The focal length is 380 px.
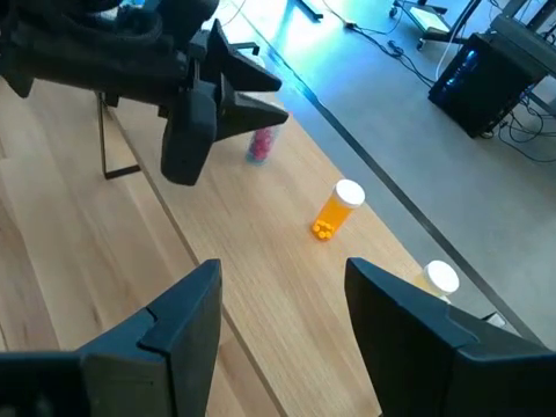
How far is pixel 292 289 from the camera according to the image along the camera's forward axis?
0.318m

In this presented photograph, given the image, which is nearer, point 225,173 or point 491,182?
point 225,173

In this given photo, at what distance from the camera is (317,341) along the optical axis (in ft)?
0.974

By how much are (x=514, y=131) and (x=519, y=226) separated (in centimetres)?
101.6

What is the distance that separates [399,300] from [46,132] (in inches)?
22.51

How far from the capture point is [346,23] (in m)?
3.151

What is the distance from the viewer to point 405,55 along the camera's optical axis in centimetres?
311.6

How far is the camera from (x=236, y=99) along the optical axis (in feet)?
0.948

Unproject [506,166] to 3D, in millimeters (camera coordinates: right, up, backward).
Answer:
(1482, 275, -2522)

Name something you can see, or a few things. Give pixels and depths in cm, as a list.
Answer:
- pink bottle (261, 141): 37.1 cm

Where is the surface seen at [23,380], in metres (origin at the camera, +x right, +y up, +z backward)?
(-0.024, -0.016, -0.034)

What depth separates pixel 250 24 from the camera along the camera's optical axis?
8.791 ft

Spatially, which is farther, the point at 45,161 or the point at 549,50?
the point at 549,50

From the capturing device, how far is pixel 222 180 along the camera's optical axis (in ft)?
1.202

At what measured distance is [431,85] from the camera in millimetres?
2922

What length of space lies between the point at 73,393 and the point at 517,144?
323.7 centimetres

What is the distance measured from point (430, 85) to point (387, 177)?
4.154 ft

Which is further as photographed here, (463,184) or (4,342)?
(463,184)
